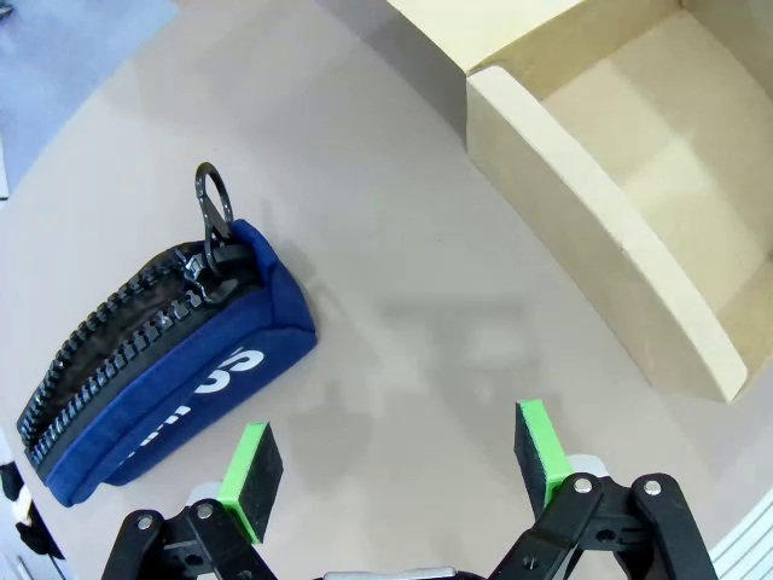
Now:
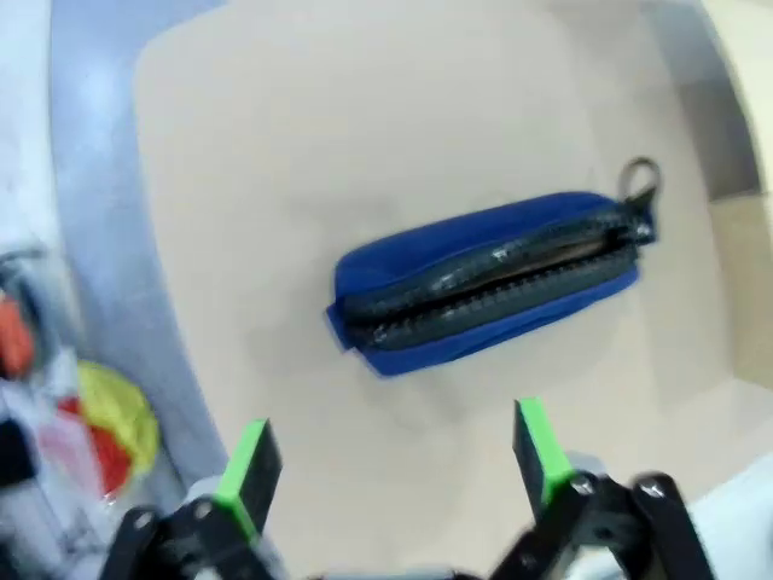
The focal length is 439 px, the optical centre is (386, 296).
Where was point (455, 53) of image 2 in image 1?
[126, 154]
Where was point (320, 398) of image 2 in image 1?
[106, 529]
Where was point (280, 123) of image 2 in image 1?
[28, 286]
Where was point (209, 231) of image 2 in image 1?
[12, 392]
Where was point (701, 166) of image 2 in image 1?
[454, 106]
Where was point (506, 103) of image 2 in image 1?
[170, 177]
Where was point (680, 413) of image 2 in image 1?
hidden
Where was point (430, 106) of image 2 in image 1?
[110, 219]
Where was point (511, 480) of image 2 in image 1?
out of view
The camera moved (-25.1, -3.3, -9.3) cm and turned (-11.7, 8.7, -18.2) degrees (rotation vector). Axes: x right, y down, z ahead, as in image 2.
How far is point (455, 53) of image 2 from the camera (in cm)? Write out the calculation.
In image 1: (126, 154)
Lens distortion: too large to triangulate
Depth: about 32.2 cm
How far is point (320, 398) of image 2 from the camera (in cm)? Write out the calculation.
In image 1: (106, 529)
Lens distortion: too large to triangulate
Depth: about 34.4 cm
